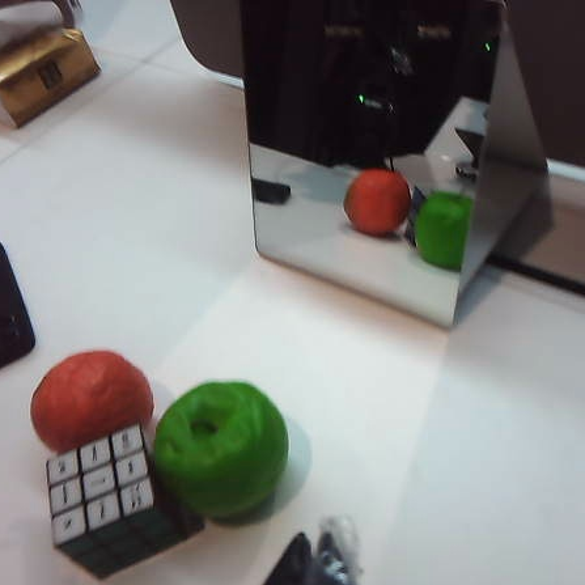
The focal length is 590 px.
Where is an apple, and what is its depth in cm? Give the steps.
Pixel: (221, 445)
Edge pixels: (179, 398), (268, 499)
Span in the image = sqrt((268 - 179)^2 + (499 - 398)^2) = 135 px
True span: about 8.4 cm
Depth = focal length * true span / span in the image = 590 * 8.4 / 135 = 36.7 cm
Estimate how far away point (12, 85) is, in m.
0.68
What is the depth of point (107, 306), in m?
0.51
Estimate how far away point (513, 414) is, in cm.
42.5
